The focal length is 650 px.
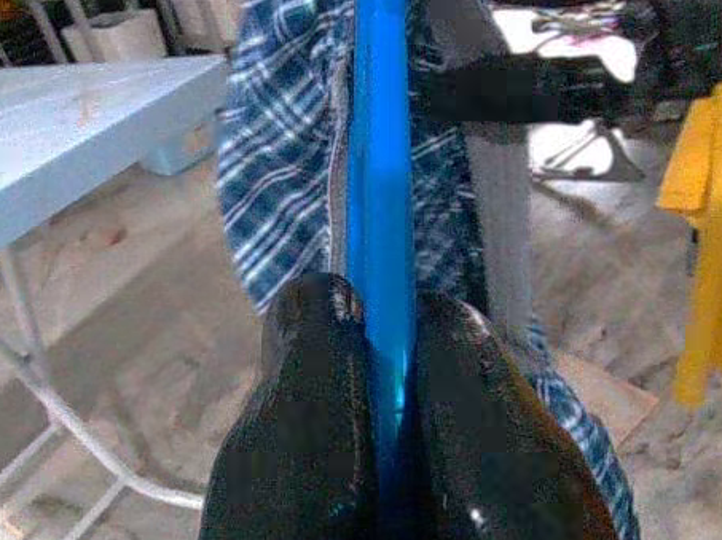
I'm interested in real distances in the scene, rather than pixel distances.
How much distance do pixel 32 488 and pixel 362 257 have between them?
1.28m

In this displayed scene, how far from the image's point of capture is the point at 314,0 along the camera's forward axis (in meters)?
0.20

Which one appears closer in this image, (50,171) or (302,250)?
(302,250)

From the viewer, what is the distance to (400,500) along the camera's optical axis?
0.07 metres

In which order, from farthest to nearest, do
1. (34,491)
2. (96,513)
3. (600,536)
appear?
(34,491) → (96,513) → (600,536)

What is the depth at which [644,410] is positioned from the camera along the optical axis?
107.4 cm

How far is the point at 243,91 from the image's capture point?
0.23 m

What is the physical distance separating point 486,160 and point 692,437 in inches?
38.12

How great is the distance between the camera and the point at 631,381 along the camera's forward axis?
1128 mm

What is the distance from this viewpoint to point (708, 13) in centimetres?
21.7

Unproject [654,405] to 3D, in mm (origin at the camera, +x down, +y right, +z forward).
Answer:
(225, 485, 1082)

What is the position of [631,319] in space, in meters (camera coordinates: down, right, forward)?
(0.096, 0.520, 1.257)

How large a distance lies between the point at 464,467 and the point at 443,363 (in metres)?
0.01

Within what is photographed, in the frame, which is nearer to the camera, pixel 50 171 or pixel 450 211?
pixel 450 211

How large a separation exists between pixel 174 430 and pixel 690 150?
3.176 ft

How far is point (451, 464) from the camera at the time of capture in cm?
6.2

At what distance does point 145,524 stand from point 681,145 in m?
0.98

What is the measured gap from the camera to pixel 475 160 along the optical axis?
0.782 ft

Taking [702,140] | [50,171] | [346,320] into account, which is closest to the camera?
[346,320]

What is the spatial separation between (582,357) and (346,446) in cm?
121.4

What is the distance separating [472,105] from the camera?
0.23 metres

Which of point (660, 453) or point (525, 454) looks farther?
point (660, 453)

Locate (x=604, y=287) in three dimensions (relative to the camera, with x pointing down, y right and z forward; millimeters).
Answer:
(37, 500, 1342)
